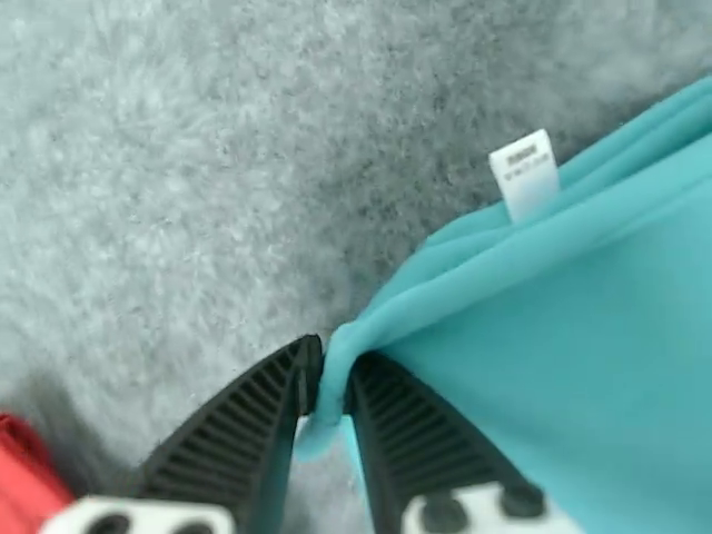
[INFO] camera range to the small white tag near <523, 171>: 123 millimeters
[INFO] range to the teal shirt near <556, 335>: 123 millimeters
[INFO] camera range to the surface at <288, 507>: 149 millimeters
